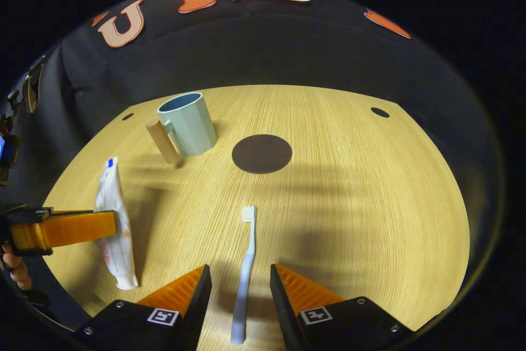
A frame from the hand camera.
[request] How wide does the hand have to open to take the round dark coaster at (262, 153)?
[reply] approximately 9cm
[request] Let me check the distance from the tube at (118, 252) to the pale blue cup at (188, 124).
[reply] approximately 21cm
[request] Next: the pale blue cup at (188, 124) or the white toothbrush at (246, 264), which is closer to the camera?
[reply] the white toothbrush
